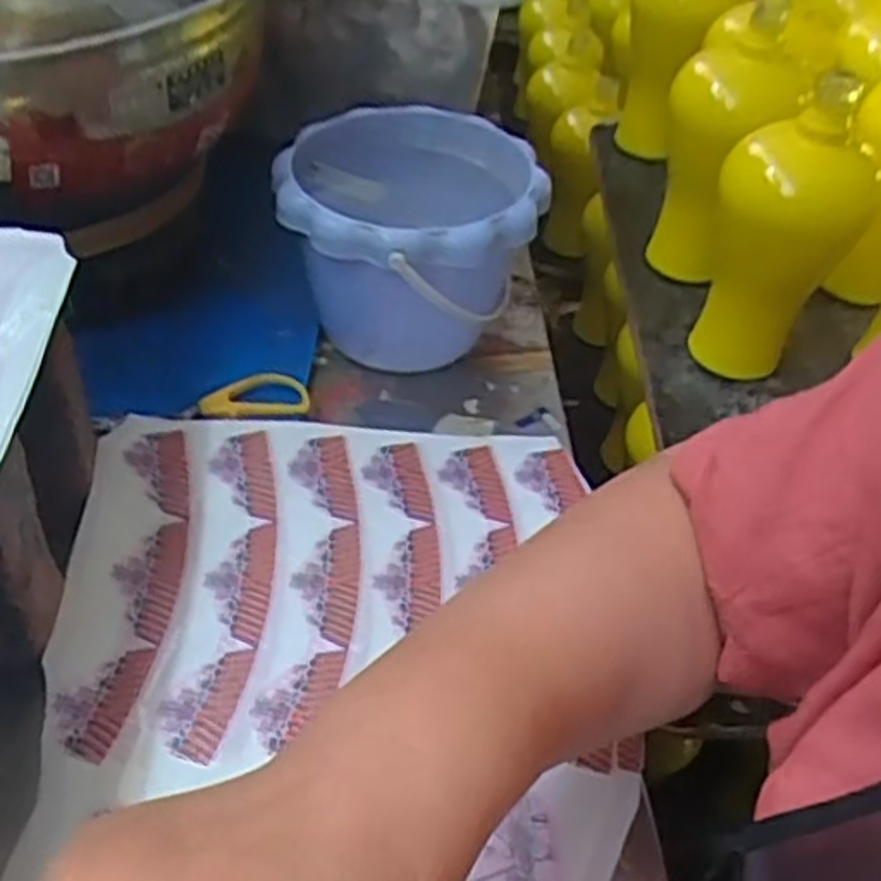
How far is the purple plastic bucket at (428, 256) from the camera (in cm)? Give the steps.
Edge pixels: (271, 189), (552, 189)
True span ≈ 17.7 cm
Span in pixels = 552 - 271 = 281 px
Focal length ≈ 960 px
Distance from the camera = focal length * true span / span in pixels = 960 * 17.7 / 281 = 60.5 cm
